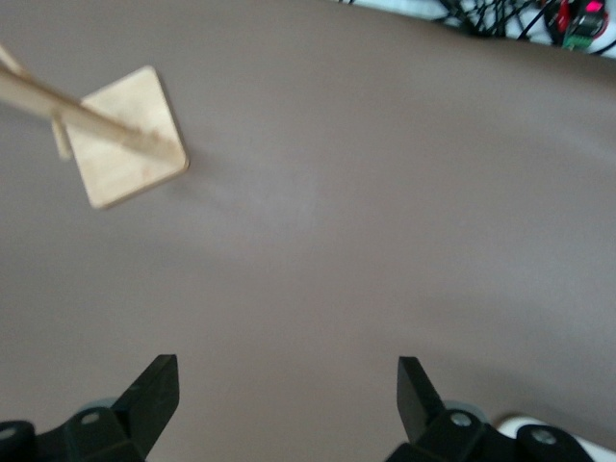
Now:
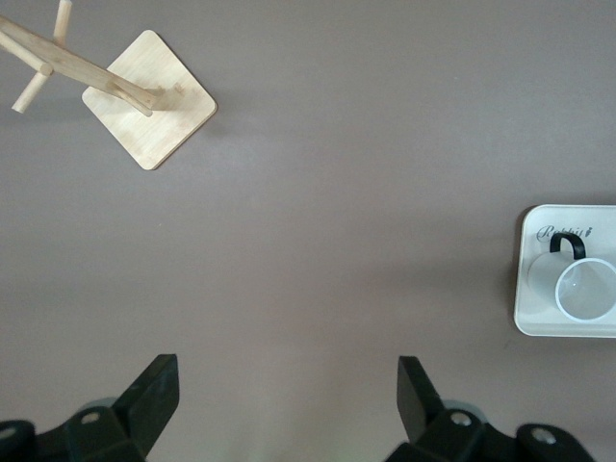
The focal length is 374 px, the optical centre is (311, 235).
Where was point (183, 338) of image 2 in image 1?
[61, 401]
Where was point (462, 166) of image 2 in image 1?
[440, 328]
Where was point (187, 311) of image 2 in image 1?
[77, 372]
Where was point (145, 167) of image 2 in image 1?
[94, 203]
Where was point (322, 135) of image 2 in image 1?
[288, 234]
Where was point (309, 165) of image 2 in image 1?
[262, 262]
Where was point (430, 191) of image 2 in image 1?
[392, 344]
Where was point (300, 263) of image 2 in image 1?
[215, 369]
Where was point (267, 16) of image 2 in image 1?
[272, 90]
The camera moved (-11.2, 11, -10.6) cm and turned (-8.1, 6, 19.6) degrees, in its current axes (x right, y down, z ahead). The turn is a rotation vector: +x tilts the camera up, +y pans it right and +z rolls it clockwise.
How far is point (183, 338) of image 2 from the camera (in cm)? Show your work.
Same point in image 1: (61, 401)
Lens distortion: small
With the camera's turn undone = (61, 401) rotated by (8.1, -6, -19.6) degrees = (84, 430)
Parallax in x = 84 - 183 = -99 px
Pixels from centre = 84 - 311 = -227 px
Depth = (focal length · move right - pixels from centre · move ahead) / parallax = (374 · (-11.2) - (-227) · (-10.6)) / (-99) = (-4188.8 - 2406.2) / (-99) = -6595 / (-99) = 66.6 cm
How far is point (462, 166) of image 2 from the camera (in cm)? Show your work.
Same point in image 1: (440, 328)
Lens distortion: small
With the camera's turn undone = (440, 328) rotated by (8.1, -6, -19.6) degrees = (410, 233)
Parallax in y = 233 - 166 = 67 px
Pixels from centre = 233 - 235 = -2 px
Depth = (focal length · move down - pixels from centre · move ahead) / parallax = (374 · 11 - (-2) · (-10.6)) / 67 = (4114 - 21.2) / 67 = 4092.8 / 67 = 61.1 cm
